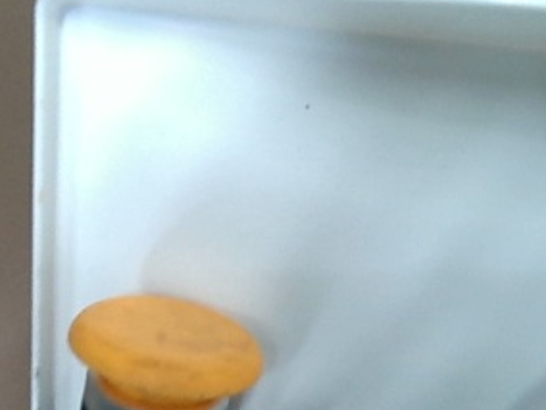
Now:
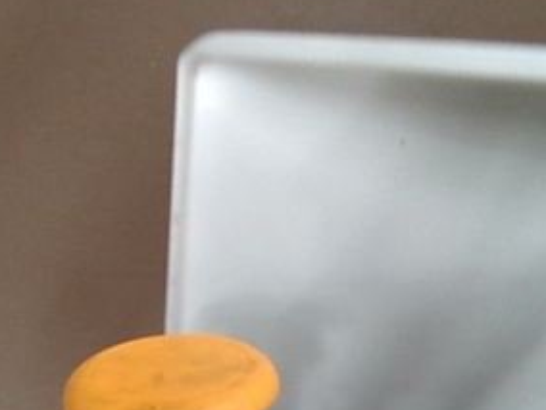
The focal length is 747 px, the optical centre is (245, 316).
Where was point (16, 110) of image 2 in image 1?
out of view
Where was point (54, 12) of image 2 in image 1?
out of view
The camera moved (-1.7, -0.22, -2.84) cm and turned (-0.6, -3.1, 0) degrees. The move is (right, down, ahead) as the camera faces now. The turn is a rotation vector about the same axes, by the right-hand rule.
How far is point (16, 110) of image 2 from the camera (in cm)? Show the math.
In image 1: out of view, so can't triangulate
Depth by eye ≈ 40.1 cm
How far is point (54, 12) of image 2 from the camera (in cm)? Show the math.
In image 1: out of view, so can't triangulate
Depth by eye ≈ 38.3 cm
